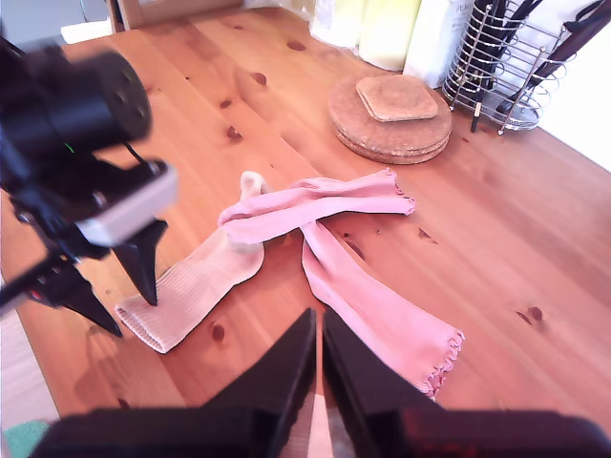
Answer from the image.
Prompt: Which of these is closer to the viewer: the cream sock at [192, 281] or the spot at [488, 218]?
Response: The cream sock at [192, 281]

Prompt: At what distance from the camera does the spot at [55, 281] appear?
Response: About 312mm

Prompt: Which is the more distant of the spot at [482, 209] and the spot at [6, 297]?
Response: The spot at [482, 209]

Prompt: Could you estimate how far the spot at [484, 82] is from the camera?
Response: About 657mm

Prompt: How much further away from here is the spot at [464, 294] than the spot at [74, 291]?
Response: About 148mm

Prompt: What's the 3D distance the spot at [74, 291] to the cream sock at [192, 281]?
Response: About 124mm

